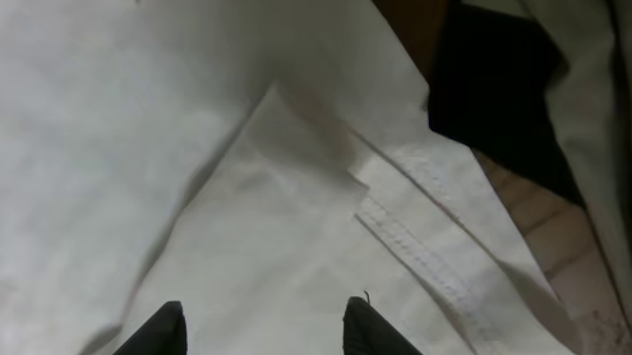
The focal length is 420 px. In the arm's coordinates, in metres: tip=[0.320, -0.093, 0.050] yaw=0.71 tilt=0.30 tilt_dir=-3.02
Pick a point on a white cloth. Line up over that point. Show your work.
White cloth: at (56, 95)
Going straight down, the gripper lands at: (302, 238)
Error right in the image: about -0.101 m
Error up in the image: about 0.048 m
Image right, in the arm's axes = (cos(yaw), sin(yaw)) = (cos(0.71), sin(0.71)) = (0.758, 0.652)
Image up, in the arm's axes = (-sin(yaw), cos(yaw)) = (-0.652, 0.758)
Move = error right * image right + error up * image up = -0.101 * (0.758, 0.652) + 0.048 * (-0.652, 0.758) = (-0.108, -0.029) m
Goal = tip + move = (0.320, -0.093) + (-0.108, -0.029) = (0.212, -0.122) m
Distance to move = sqrt((-0.108)^2 + (-0.029)^2) = 0.112 m
Already lined up (within 0.02 m)? 0.112 >= 0.02, so no
